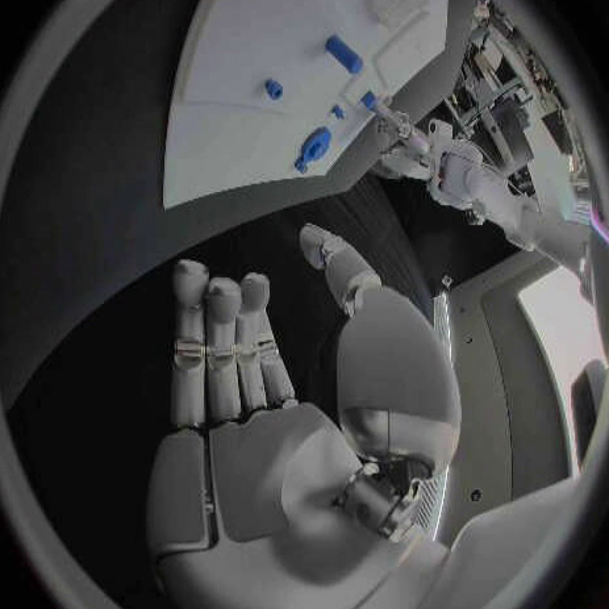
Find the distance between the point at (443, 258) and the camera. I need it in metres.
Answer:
2.443 m from the camera.
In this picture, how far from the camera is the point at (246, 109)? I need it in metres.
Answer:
0.132 m or so.
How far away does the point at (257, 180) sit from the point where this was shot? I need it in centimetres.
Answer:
Approximately 26.5 cm.
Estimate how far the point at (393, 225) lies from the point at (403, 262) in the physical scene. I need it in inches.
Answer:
It comes to 17.2 in.
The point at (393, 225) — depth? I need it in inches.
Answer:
Roughly 86.4 in from the viewpoint.
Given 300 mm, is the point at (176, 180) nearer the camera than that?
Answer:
Yes.
